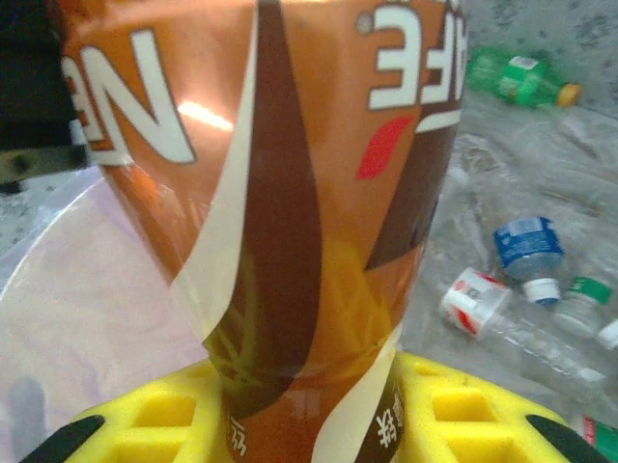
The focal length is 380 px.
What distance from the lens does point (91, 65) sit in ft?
0.149

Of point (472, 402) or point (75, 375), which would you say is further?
point (75, 375)

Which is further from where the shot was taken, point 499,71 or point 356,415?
point 499,71

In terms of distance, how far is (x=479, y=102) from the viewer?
1.916 feet

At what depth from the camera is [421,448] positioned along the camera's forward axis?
0.187ft

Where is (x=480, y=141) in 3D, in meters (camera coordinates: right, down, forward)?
(0.250, -0.134, 0.552)

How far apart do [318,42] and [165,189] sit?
0.026 meters

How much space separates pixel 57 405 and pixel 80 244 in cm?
13.4

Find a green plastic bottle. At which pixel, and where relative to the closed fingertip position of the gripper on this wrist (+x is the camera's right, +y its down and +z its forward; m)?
(521, 79), offset (0.288, -0.244, 0.418)

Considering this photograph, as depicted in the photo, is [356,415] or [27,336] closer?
[356,415]

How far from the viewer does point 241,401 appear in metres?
0.066

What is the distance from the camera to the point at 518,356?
380 millimetres

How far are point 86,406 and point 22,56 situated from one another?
315 millimetres

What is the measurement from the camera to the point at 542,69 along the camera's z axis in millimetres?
508

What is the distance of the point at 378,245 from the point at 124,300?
0.388 m

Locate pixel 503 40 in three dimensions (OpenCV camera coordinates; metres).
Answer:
(0.287, -0.284, 0.554)

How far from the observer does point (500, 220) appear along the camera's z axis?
486 mm

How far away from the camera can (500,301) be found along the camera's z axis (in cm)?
38.5
